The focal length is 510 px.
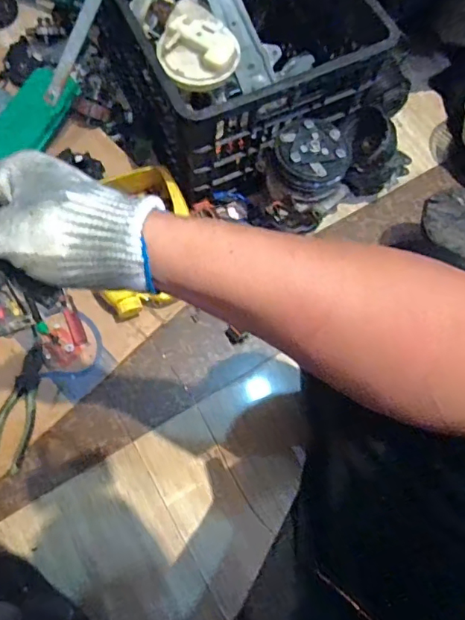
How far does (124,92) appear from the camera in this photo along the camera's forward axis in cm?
97.6

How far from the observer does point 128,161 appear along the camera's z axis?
910 mm

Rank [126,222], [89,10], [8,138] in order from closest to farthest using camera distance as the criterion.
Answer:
[126,222] → [89,10] → [8,138]

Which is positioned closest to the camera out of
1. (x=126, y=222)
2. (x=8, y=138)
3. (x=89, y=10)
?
(x=126, y=222)

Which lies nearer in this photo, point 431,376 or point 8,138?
point 431,376

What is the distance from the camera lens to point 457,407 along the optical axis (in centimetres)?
28.3

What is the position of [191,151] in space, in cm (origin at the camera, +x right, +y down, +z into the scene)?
(-6.0, -23.3, 73.1)

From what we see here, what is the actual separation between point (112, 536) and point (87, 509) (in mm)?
55

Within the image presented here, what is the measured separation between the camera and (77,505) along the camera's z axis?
76.8 cm

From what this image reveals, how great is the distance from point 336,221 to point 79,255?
742 millimetres

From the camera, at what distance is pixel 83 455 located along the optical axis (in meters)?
0.793

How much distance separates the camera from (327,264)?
289 mm

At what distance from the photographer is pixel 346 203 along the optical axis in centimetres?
98.0

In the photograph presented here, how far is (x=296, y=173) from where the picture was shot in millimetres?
737

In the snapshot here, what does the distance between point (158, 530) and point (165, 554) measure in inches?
1.27

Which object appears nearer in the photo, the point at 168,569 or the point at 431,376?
the point at 431,376

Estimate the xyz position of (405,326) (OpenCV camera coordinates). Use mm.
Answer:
(91, 8, 278)

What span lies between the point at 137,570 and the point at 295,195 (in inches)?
23.70

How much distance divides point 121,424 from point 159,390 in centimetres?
8.0

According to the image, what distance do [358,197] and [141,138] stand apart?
1.410 ft

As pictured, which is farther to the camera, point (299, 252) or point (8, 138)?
point (8, 138)

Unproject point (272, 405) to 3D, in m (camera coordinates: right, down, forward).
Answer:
(0.059, 0.143, 0.784)

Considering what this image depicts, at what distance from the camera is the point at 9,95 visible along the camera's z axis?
0.968 meters
